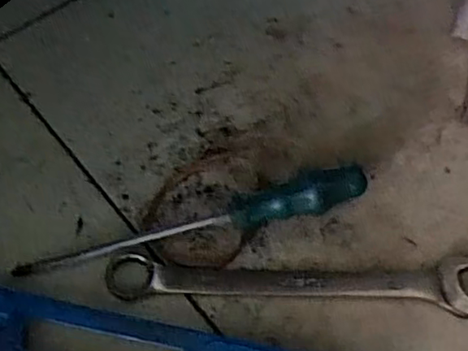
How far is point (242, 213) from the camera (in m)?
0.424
